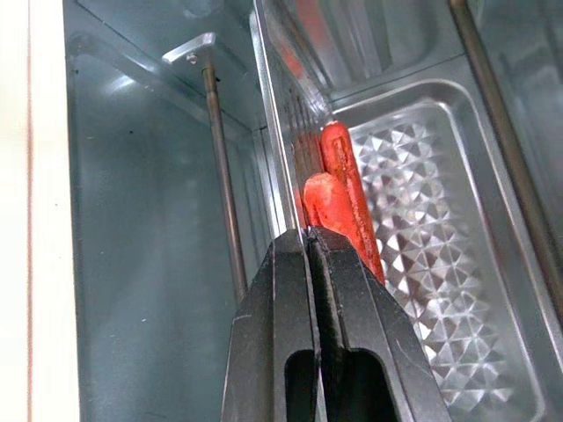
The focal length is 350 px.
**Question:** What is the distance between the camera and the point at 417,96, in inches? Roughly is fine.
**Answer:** 10 inches, roughly.

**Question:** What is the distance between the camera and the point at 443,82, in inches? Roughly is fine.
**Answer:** 9 inches, roughly.

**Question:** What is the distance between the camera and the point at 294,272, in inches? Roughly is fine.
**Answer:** 3 inches, roughly.

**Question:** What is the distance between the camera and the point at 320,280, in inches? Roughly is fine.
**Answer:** 3 inches, roughly.

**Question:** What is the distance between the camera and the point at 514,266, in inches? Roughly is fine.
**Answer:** 8 inches, roughly.

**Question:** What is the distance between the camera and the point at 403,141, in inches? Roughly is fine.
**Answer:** 10 inches, roughly.

